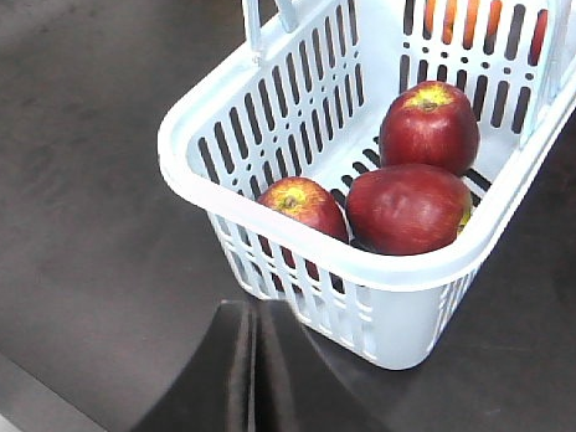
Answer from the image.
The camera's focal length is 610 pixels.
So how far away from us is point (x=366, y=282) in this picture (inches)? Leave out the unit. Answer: 11.0
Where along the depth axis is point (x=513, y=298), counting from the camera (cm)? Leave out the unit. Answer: 42.5
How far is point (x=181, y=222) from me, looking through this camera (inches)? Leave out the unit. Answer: 20.0
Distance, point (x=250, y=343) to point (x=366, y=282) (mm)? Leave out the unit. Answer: 186
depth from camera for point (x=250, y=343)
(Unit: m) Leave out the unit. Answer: 0.099
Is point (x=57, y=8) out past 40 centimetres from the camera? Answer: Yes.
